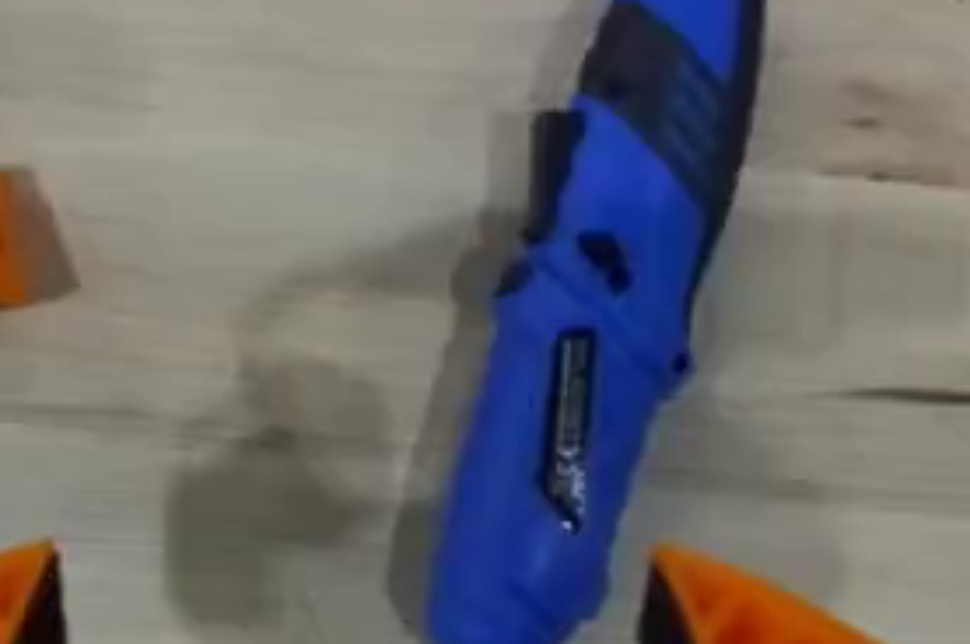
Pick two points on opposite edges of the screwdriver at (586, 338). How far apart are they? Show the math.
True size ≈ 5.2 cm
Edges: (496, 316), (689, 364)
Apparent size = √((689 - 496)² + (364 - 316)²) = 199 px
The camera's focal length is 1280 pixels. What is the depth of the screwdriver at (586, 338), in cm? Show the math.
Depth = focal length × true size / apparent size = 1280 × 5.2 / 199 = 33.4 cm
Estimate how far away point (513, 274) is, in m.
0.33
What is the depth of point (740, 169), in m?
0.33
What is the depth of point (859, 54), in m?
0.35
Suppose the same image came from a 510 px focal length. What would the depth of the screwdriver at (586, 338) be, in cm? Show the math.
Depth = focal length × true size / apparent size = 510 × 5.2 / 199 = 13.3 cm
